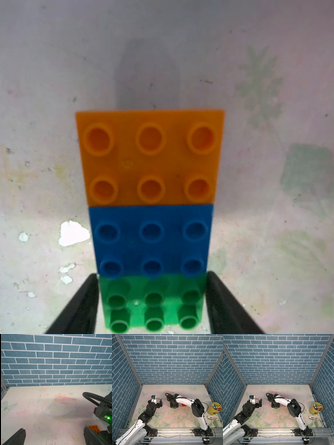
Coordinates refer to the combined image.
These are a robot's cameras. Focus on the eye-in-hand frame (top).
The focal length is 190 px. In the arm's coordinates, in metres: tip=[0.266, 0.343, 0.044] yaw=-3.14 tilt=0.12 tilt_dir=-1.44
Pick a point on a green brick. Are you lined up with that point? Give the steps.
Green brick: pixel (153, 303)
Spot straight below the gripper: (148, 280)
Error right in the picture ≈ 0.002 m
Error up in the picture ≈ -0.005 m
Picture right, in the arm's axes = (cos(yaw), sin(yaw)) = (cos(-3.14), sin(-3.14)) = (-1.000, -0.002)
Picture up, in the arm's axes = (-sin(yaw), cos(yaw)) = (0.002, -1.000)
Move = error right × picture right + error up × picture up = 0.002 × (-1.000, -0.002) + (-0.005) × (0.002, -1.000) = (-0.002, 0.005) m
New position = tip + move = (0.266, 0.343) + (-0.002, 0.005) = (0.264, 0.348) m
Distance to move = √((-0.002)² + 0.005²) = 0.005 m
Lined up (within 0.02 m)? 0.005 < 0.02, so yes
